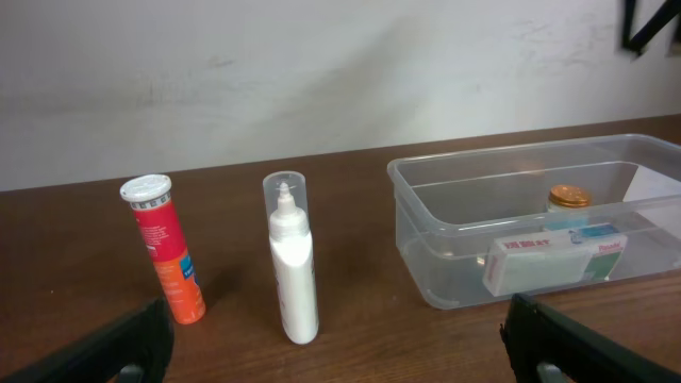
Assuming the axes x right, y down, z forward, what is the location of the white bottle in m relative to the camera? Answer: (-0.035, 0.025, 0.239)
